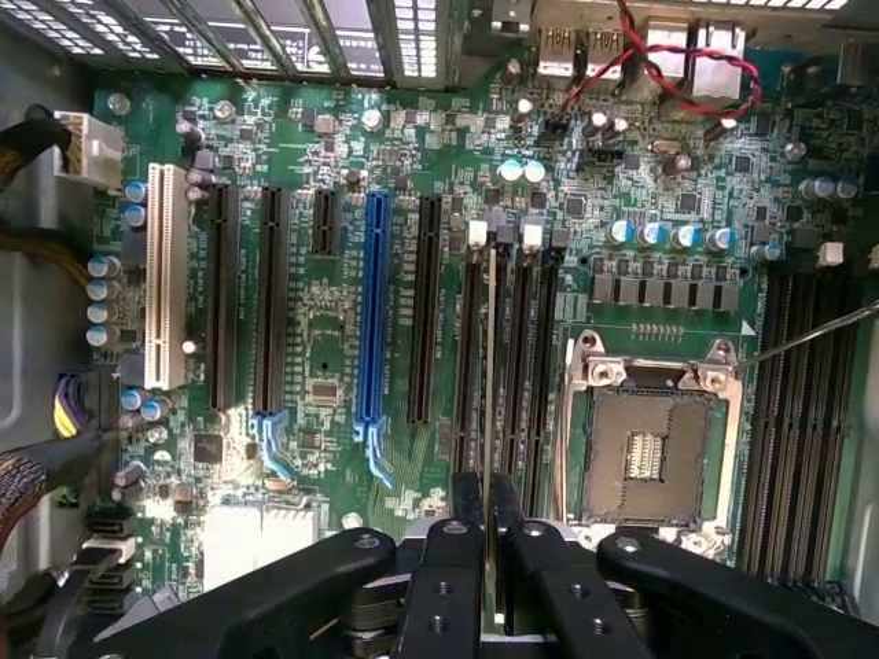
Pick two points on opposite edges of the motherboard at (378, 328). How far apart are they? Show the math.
Physical size ≈ 27.0 cm
Endpoints: (89, 339), (763, 315)
Size in the image = √((763 − 89)² + (339 − 315)²) = 674 px
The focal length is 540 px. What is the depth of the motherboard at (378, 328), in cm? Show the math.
Distance = focal length × physical size / size in the image = 540 × 27.0 / 674 = 21.6 cm
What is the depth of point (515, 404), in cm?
21.9
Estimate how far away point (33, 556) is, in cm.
21.0
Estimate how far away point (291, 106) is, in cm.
21.1
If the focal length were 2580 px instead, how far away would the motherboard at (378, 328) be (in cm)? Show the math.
Distance = focal length × physical size / size in the image = 2580 × 27.0 / 674 = 103.4 cm
